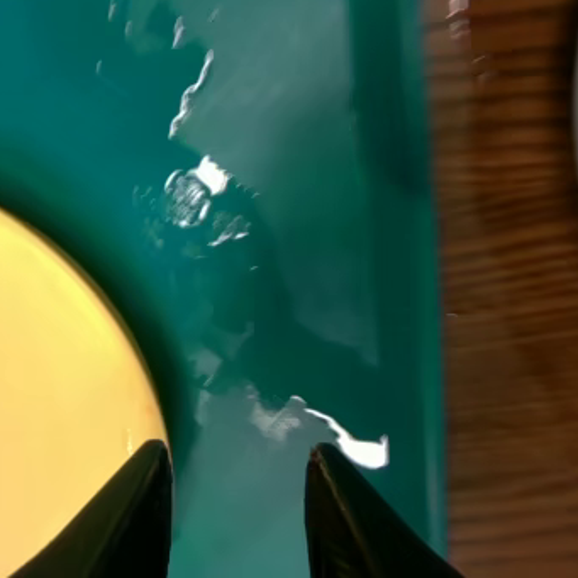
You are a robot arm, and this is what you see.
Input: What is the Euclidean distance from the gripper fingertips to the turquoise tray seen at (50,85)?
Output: Around 124 mm to the turquoise tray.
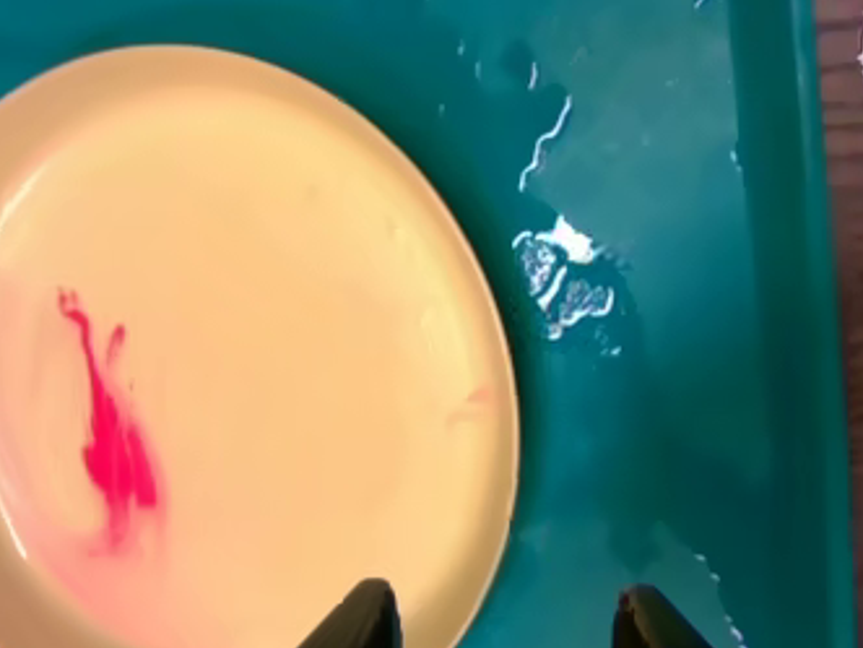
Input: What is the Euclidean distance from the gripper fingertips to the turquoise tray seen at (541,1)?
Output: Around 154 mm to the turquoise tray.
